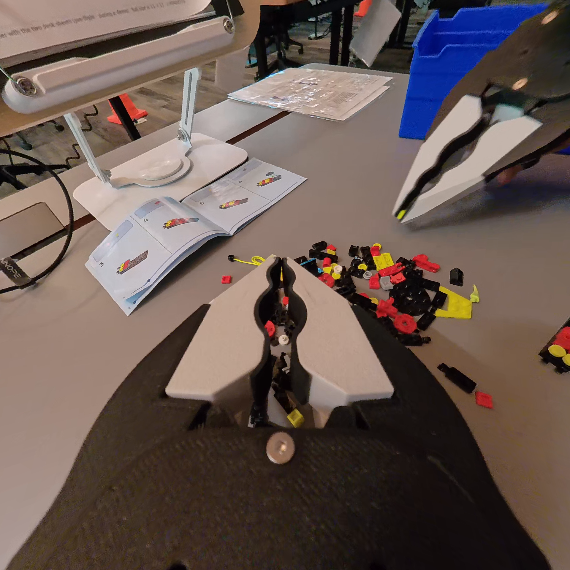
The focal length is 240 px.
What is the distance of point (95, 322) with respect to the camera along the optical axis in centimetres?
21.8

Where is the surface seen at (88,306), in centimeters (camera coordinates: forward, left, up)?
(22.9, 18.9, -2.0)

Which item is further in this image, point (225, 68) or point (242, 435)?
point (225, 68)

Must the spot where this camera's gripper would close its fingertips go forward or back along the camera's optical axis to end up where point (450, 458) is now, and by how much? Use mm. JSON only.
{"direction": "back", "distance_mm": 100}

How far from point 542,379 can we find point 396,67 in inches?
140.50

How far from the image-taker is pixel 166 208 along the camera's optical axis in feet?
0.891

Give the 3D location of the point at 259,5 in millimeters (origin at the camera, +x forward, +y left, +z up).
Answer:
(273, 30, 319)

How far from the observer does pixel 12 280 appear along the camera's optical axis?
0.788 ft

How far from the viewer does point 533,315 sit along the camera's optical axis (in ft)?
0.607

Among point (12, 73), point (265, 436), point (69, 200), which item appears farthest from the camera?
point (69, 200)

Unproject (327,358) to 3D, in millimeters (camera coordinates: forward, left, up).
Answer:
(74, -13, -23)

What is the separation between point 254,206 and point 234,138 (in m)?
0.206

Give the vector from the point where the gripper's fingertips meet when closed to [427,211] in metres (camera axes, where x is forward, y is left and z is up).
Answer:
(0.059, -0.127, 0.050)

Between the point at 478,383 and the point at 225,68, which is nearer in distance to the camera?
the point at 478,383

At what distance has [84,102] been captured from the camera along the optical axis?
0.657ft

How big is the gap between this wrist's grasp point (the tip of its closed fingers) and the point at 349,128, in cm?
35.9

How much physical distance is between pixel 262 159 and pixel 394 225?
8.76 inches

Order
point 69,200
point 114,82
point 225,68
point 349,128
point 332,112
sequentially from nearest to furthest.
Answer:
1. point 114,82
2. point 69,200
3. point 349,128
4. point 332,112
5. point 225,68

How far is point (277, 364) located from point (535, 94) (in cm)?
25.6

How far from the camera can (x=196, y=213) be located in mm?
282

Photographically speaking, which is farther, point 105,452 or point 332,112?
point 332,112

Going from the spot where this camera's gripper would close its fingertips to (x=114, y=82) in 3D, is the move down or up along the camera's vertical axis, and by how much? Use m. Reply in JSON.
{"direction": "up", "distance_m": 0.157}

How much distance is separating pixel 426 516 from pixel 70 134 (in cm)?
352.7

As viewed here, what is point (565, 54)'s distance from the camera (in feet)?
0.504

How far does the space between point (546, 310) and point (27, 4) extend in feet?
1.433

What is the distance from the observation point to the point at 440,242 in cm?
23.6

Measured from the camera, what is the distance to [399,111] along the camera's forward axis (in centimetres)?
41.5
